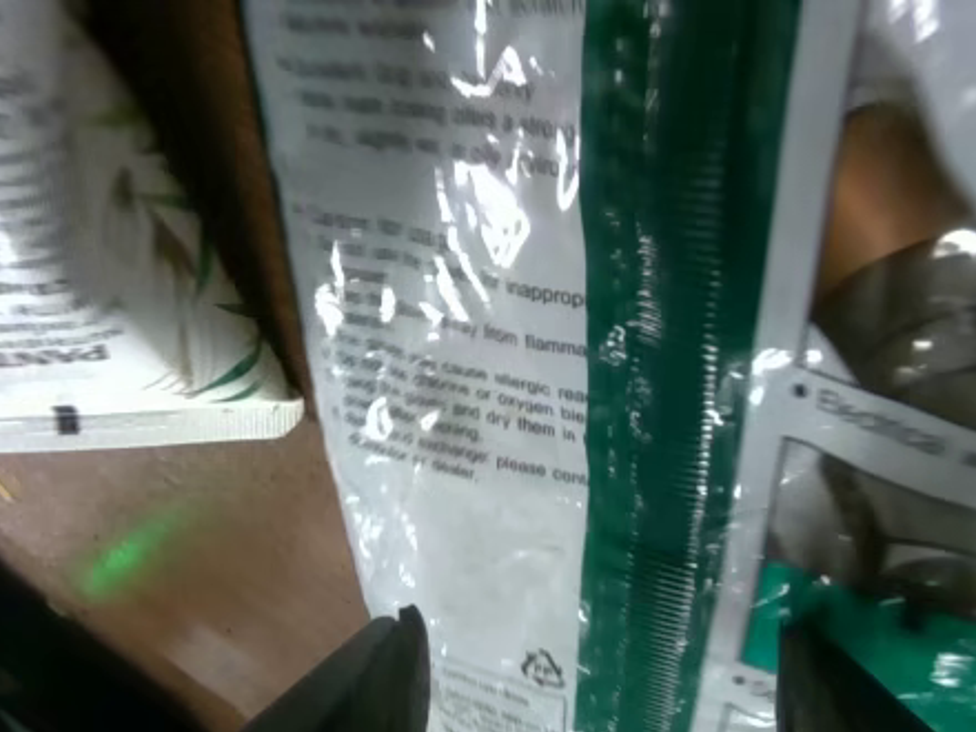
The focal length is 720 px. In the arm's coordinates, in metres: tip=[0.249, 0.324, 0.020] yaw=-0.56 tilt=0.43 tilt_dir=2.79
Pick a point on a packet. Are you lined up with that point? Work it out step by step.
Packet: at (642, 462)
Going straight down, the gripper lands at: (646, 549)
Error right in the image ≈ -0.002 m
Error up in the image ≈ 0.016 m
Image right, in the arm's axes = (cos(yaw), sin(yaw)) = (cos(-0.56), sin(-0.56)) = (0.847, -0.531)
Image up, in the arm's axes = (-sin(yaw), cos(yaw)) = (0.531, 0.847)
Move = error right × image right + error up × image up = -0.002 × (0.847, -0.531) + 0.016 × (0.531, 0.847) = (0.007, 0.015) m
Target = tip + move = (0.249, 0.324) + (0.007, 0.015) = (0.256, 0.339) m
Length of the move = √(0.007² + 0.015²) = 0.017 m
Lined up (within 0.02 m)? 0.017 < 0.02, so yes
